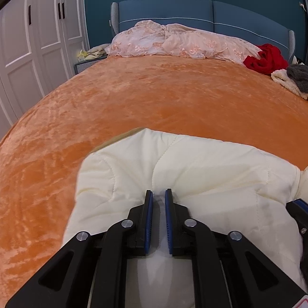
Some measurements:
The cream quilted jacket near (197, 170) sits 11.7 centimeters from the camera.
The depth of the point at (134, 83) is 39.5 centimeters.
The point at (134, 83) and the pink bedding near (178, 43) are 66.3 centimeters apart.
